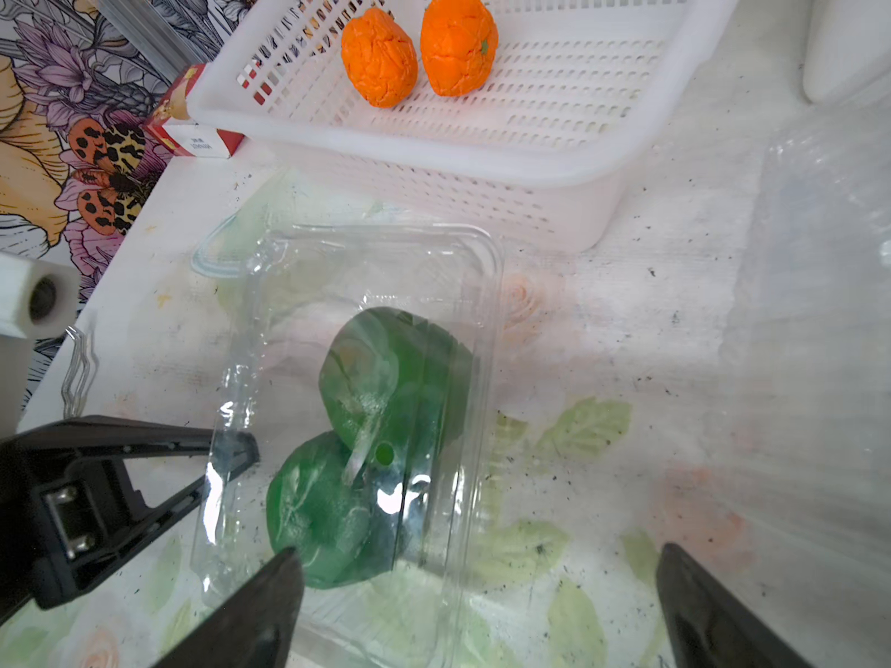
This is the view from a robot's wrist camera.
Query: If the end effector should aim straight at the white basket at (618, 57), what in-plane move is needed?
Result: Right: 106 millimetres, then up: 146 millimetres.
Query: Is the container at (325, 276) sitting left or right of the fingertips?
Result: Left.
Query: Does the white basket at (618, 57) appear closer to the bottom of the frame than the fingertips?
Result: No.
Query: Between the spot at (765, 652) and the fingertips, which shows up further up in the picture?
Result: The fingertips.
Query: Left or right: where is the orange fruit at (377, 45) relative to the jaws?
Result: Left.
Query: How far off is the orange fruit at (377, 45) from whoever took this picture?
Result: About 317 millimetres.
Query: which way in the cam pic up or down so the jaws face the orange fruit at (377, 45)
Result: Up.
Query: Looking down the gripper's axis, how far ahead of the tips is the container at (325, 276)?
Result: About 244 millimetres.
